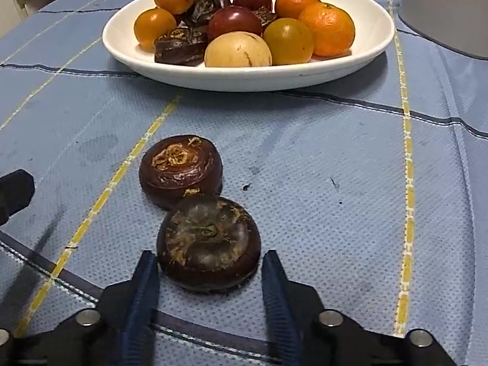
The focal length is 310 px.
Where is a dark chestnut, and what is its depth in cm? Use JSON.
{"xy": [207, 245], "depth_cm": 11.5}
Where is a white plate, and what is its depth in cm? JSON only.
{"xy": [373, 23], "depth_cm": 22.3}
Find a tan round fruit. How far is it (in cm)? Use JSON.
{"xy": [235, 48], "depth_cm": 17.5}
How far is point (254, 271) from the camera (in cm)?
12.6
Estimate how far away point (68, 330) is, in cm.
7.0
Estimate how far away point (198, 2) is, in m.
0.25
